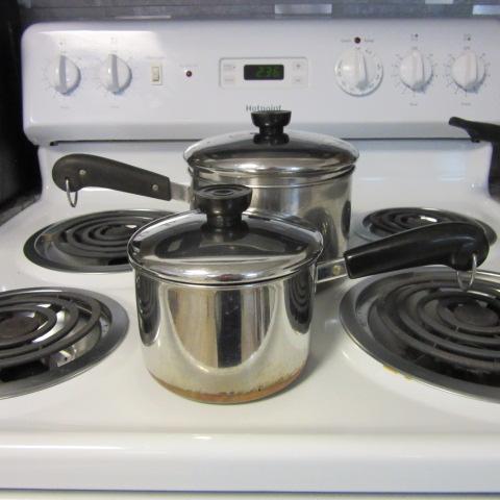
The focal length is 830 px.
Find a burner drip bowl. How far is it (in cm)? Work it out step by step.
Position in the image: (89, 242)
Opposite edges: (27, 256), (168, 214)
Size in the image = sqrt((168 - 27)**2 + (256 - 214)**2) = 147 px
True size ~ 16.9 cm
Distance = focal length * true size / size in the image = 830 * 16.9 / 147 = 95.4 cm
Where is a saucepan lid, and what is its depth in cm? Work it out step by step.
Position in the image: (224, 243)
Opposite edges: (128, 247), (322, 241)
Size in the image = sqrt((322 - 128)**2 + (247 - 241)**2) = 194 px
True size ~ 15.1 cm
Distance = focal length * true size / size in the image = 830 * 15.1 / 194 = 64.6 cm
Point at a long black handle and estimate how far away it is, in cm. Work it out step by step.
Position in the image: (421, 249)
Opposite edges: (345, 260), (486, 239)
Size in the image = sqrt((486 - 345)**2 + (260 - 239)**2) = 143 px
True size ~ 11.8 cm
Distance = focal length * true size / size in the image = 830 * 11.8 / 143 = 68.5 cm
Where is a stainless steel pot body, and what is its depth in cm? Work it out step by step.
Position in the image: (225, 335)
Opposite edges: (142, 338), (308, 333)
Size in the image = sqrt((308 - 142)**2 + (338 - 333)**2) = 166 px
True size ~ 12.8 cm
Distance = focal length * true size / size in the image = 830 * 12.8 / 166 = 64.0 cm
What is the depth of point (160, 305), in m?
0.638
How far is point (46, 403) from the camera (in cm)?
64.7
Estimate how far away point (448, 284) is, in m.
0.824
